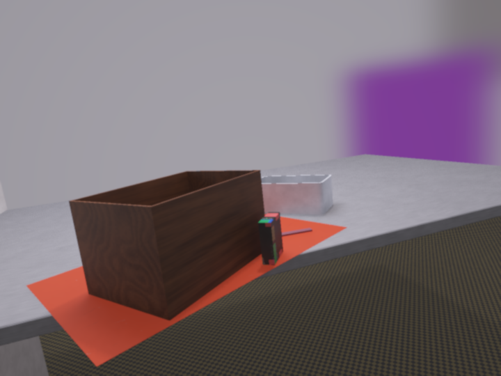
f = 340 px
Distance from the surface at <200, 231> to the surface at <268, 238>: 136 millimeters
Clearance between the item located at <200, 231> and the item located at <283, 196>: 226 millimeters
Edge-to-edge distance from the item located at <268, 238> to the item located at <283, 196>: 250 millimeters
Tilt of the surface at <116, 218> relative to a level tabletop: 90°
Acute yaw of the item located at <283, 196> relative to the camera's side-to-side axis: 26°
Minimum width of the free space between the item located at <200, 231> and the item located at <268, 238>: 13 millimeters
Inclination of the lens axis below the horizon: 11°
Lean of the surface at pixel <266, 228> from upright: 0°
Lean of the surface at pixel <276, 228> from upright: 0°
